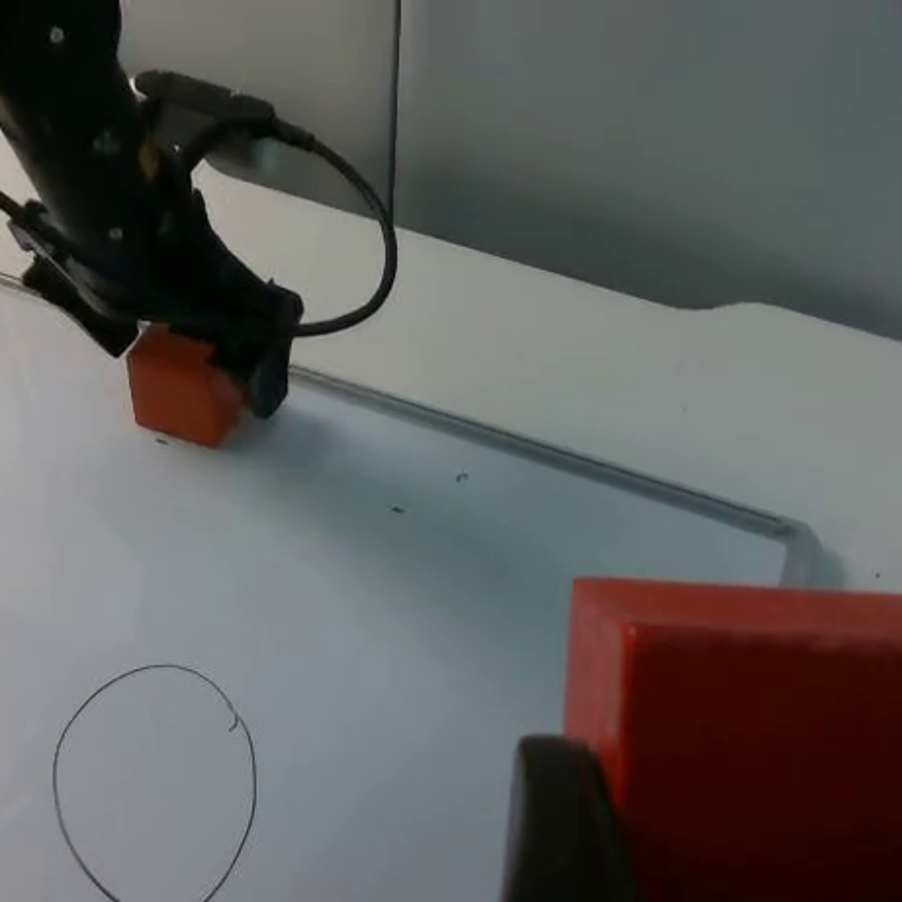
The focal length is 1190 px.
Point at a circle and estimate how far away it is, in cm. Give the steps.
Pixel: (155, 789)
Edge pixels: (80, 868), (235, 713)
Size in pixels = √((235 − 80)² + (868 − 713)²) = 219 px
Physical size ≈ 9.4 cm
Distance = focal length × physical size / size in pixels = 1190 × 9.4 / 219 = 51.1 cm
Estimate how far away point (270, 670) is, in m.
0.572
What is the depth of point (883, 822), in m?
0.106
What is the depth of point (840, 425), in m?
0.704
